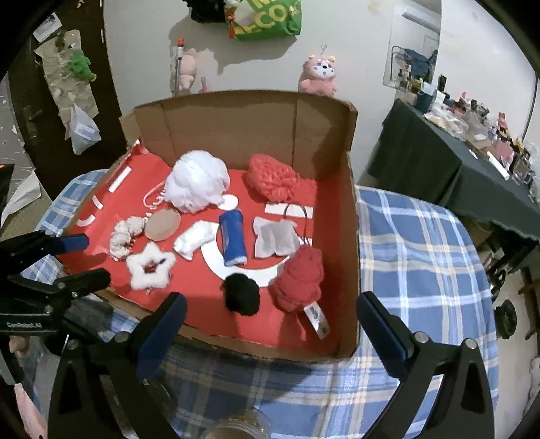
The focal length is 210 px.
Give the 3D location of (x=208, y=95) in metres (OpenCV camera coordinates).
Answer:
(-0.087, -0.196, 0.234)

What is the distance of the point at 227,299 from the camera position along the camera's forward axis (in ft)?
0.61

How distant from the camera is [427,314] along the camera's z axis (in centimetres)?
17.9

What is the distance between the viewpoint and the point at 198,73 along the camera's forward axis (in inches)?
33.95

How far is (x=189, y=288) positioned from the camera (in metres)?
0.21

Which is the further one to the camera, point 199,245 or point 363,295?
point 199,245

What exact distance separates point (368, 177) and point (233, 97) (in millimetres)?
1250

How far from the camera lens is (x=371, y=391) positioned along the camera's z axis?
140 mm

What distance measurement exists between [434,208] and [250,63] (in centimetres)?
107.3

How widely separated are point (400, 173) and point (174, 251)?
99.1cm

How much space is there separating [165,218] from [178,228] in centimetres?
2.6

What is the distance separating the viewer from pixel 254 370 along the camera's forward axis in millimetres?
156

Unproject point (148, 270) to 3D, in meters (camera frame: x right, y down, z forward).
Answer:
(-0.142, 0.042, 0.209)

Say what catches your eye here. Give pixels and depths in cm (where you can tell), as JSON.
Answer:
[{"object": "pink plush", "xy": [319, 76], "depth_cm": 74.7}, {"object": "cluttered dark table", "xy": [473, 162]}, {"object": "blue plaid cloth", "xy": [415, 243], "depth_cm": 24.0}, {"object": "black pompom", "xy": [241, 294], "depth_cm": 17.7}]

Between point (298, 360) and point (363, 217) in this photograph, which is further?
point (363, 217)

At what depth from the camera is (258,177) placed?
0.26 metres

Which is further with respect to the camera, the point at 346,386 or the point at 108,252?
the point at 108,252

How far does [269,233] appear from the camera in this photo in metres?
0.24
